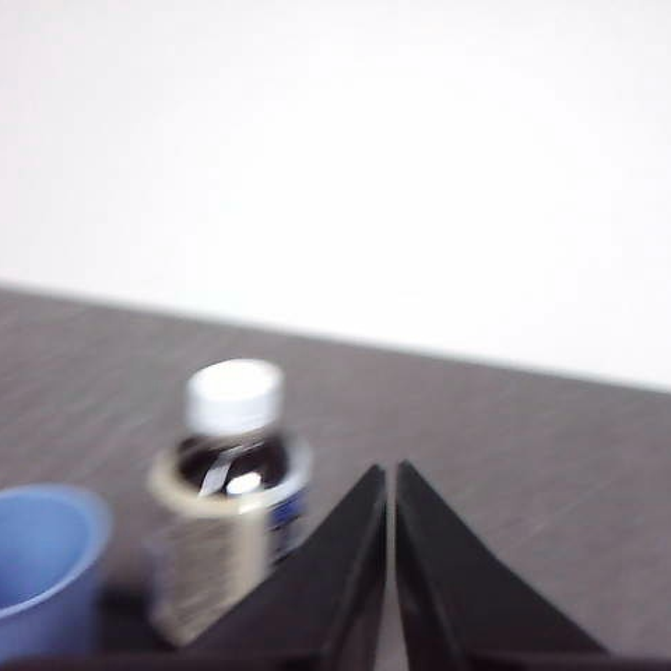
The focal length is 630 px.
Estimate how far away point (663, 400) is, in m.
0.723
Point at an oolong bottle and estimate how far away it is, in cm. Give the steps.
Location: (228, 488)
Edge pixels: (158, 503), (302, 501)
Apparent span = √((302 - 158)² + (503 - 501)²) = 144 px
Physical span ≈ 5.5 cm
Distance from the camera = focal length · physical span / apparent span = 630 · 5.5 / 144 = 24.1 cm
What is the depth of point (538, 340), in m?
0.741
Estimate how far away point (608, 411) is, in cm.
68.4
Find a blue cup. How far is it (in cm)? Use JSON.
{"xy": [14, 555], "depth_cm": 32.3}
